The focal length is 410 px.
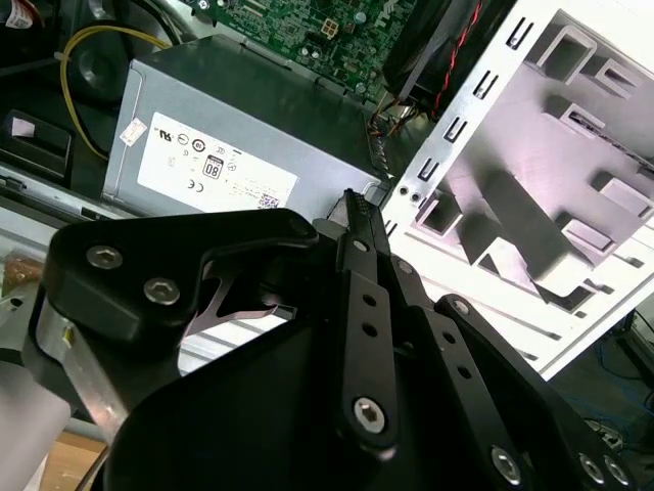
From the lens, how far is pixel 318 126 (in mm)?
236

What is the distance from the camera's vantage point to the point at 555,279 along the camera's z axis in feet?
0.84

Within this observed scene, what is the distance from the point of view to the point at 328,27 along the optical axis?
291 mm

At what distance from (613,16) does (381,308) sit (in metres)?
0.34

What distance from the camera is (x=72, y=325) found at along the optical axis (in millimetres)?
75

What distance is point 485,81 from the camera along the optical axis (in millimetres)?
170

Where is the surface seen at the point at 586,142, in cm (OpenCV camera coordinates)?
(22.5, -8.6, 34.7)

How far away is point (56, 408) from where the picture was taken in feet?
1.31

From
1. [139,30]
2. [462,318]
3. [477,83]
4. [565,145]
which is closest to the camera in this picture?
[462,318]

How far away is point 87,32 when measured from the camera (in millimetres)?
276

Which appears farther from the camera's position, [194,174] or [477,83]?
[194,174]

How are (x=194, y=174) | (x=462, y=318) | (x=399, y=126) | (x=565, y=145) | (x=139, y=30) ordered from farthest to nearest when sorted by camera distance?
(x=565, y=145) > (x=139, y=30) > (x=399, y=126) > (x=194, y=174) > (x=462, y=318)

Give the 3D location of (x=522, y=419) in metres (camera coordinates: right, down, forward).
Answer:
(0.046, 0.041, 0.093)

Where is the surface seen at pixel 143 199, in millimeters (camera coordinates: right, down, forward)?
(-101, -23, 223)

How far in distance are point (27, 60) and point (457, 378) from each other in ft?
1.17

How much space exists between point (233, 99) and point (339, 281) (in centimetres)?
14.0

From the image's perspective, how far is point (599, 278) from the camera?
0.43 m

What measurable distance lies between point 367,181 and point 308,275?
110 millimetres

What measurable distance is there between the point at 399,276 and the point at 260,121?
0.384 ft

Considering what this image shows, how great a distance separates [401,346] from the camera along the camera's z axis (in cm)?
10.3

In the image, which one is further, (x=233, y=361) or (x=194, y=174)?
(x=194, y=174)

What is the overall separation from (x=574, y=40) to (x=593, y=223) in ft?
0.60

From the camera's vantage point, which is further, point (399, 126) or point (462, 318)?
point (399, 126)
